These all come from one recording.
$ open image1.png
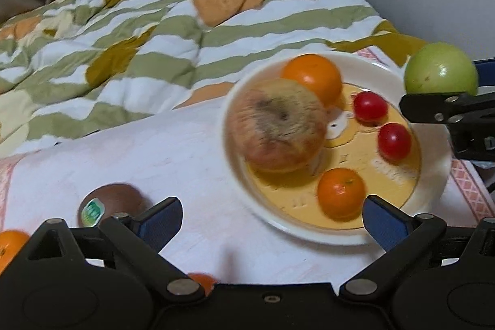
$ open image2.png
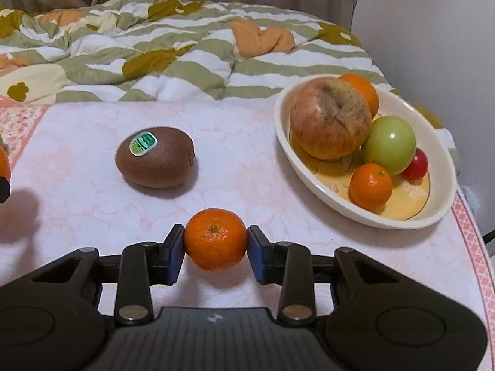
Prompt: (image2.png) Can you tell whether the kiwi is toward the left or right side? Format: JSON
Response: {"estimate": "left"}

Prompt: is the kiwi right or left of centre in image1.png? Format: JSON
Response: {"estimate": "left"}

